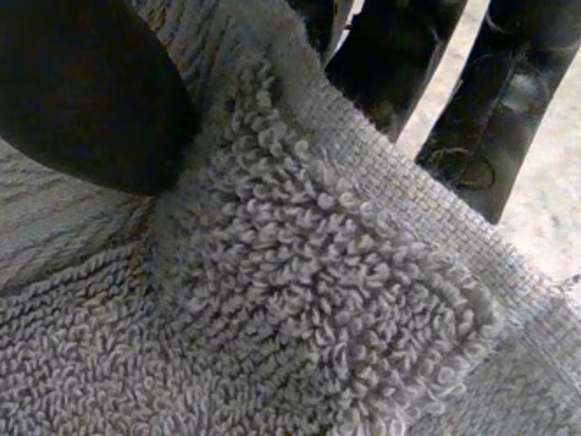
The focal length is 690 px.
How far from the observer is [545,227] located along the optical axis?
18.75 inches

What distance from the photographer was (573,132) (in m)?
0.46

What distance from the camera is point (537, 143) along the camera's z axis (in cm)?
47.4

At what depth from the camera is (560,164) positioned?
0.47 metres

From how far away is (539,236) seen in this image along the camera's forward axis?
47.7 cm
